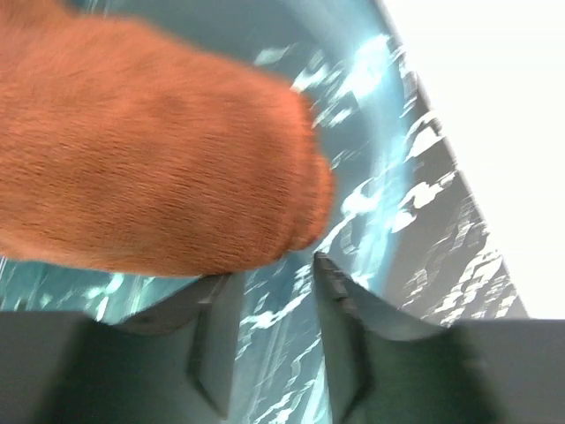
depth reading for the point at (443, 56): 25.0 cm
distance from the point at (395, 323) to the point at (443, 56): 24.4 cm
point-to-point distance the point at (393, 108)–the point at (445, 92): 5.0 cm
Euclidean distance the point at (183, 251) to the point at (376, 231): 17.2 cm
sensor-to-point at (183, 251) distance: 11.9 cm
